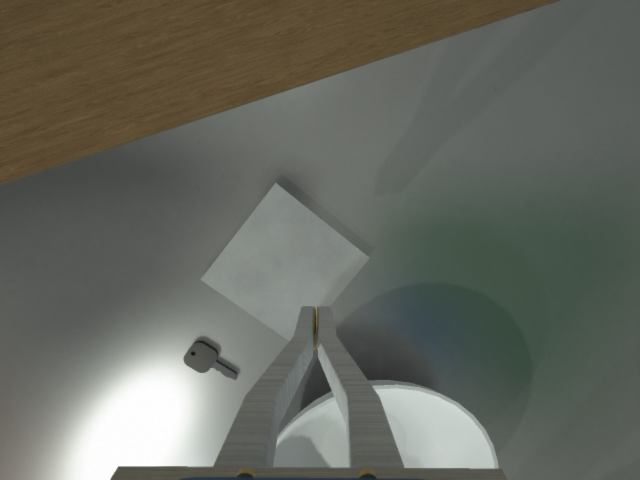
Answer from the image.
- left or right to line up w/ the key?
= left
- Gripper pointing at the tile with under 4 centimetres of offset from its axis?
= Yes
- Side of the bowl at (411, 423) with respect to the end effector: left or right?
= right
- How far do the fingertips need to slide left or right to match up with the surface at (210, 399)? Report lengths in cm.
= 9.3 left
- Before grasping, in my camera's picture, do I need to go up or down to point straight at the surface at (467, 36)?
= up
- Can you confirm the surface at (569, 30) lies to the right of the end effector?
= Yes
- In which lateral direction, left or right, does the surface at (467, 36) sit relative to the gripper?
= right
